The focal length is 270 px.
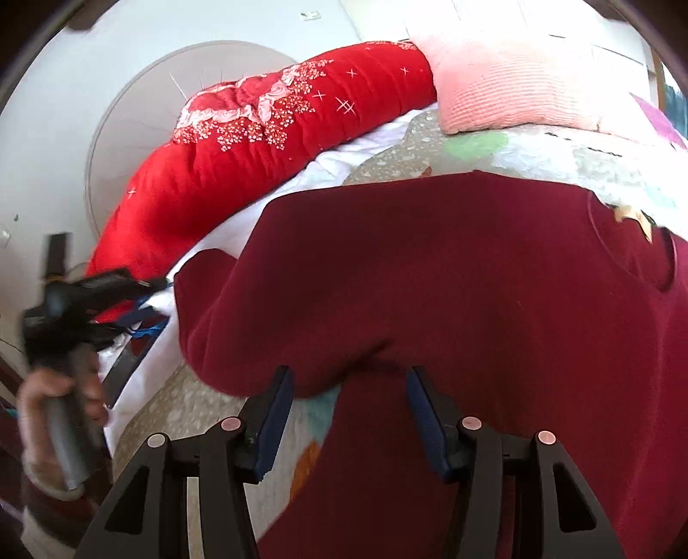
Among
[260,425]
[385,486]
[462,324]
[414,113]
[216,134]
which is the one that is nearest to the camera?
[260,425]

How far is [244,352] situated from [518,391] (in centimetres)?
15.0

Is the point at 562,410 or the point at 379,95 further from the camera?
the point at 379,95

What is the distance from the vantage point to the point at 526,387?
9.9cm

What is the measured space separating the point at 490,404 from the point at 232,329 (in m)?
0.15

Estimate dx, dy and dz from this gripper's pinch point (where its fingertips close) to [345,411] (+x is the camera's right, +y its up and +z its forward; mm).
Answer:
(-1, -19, 2)

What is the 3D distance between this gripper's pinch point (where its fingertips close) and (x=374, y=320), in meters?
0.04

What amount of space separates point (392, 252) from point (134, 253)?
37.9cm

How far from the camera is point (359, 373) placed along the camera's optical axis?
139mm

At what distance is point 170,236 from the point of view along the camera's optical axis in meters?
0.33

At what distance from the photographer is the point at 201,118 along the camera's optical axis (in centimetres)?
30.0

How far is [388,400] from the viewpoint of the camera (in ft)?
0.41

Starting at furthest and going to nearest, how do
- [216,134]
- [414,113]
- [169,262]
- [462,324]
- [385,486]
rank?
[414,113], [169,262], [216,134], [462,324], [385,486]

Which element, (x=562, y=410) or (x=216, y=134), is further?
(x=216, y=134)

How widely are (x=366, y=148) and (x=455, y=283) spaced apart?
1.166 ft

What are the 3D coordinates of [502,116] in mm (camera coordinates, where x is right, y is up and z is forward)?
(209, 250, 239)

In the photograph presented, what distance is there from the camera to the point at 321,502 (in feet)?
0.34

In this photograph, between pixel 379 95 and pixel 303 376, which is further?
pixel 379 95

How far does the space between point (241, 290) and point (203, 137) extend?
1.020 ft

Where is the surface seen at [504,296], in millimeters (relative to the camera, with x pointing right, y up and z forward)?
(89, 4, 129)

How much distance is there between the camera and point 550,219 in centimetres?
14.3

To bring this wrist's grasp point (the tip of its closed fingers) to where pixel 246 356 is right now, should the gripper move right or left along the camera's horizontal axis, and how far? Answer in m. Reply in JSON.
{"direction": "left", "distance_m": 0.060}

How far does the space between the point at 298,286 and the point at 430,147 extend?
0.28 meters

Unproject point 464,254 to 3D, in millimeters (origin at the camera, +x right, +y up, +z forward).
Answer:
(73, 31, 149)

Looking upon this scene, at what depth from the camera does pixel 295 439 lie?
141mm

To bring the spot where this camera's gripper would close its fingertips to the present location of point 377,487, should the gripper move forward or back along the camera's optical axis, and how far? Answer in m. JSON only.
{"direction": "back", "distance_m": 0.028}

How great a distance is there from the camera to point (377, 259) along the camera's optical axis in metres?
0.16
